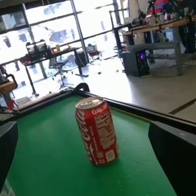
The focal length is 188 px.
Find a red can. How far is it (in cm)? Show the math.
Pixel: (98, 138)
Edges: (88, 97), (105, 164)
Size in pixels = √((105 - 88)² + (164 - 97)²) = 69 px
Real size ≈ 12.5 cm
Distance = focal length × real size / size in pixels = 188 × 12.5 / 69 = 34.1 cm
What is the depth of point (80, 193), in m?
0.30
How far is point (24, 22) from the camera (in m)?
4.29
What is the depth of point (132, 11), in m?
4.18
